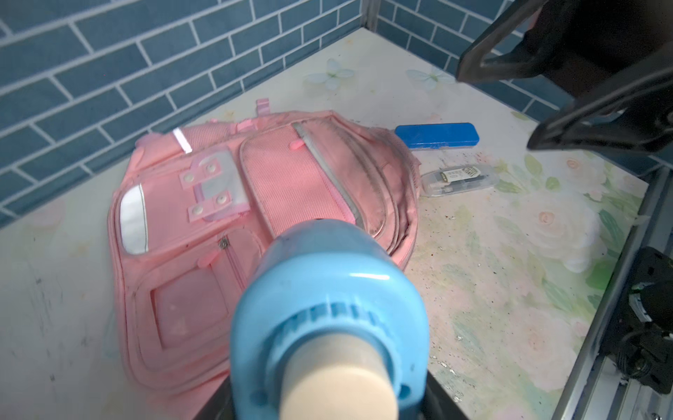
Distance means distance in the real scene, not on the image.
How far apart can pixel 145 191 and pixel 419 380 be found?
405mm

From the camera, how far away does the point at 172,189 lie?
0.339 metres

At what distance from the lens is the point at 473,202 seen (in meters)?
0.411

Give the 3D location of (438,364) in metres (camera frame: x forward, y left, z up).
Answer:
(0.301, -0.142, -0.161)

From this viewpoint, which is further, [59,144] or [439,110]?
[439,110]

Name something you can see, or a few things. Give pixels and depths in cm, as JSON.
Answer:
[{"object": "student bag", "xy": [291, 182], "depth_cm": 32.7}]

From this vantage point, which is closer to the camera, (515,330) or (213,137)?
(515,330)

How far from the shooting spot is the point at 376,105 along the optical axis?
51.6 centimetres

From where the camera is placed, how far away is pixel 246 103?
19.90 inches

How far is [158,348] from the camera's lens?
255 millimetres

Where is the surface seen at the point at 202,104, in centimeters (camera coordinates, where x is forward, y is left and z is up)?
(50.4, 26.8, 25.0)

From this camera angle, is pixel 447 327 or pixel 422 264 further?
pixel 422 264

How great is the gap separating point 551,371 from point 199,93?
725 millimetres

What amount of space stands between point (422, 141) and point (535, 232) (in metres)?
0.237

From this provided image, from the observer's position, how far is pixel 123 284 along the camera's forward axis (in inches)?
11.38

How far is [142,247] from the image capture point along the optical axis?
1.002 ft

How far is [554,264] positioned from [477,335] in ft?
0.585

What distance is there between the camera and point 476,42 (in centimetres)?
13.1
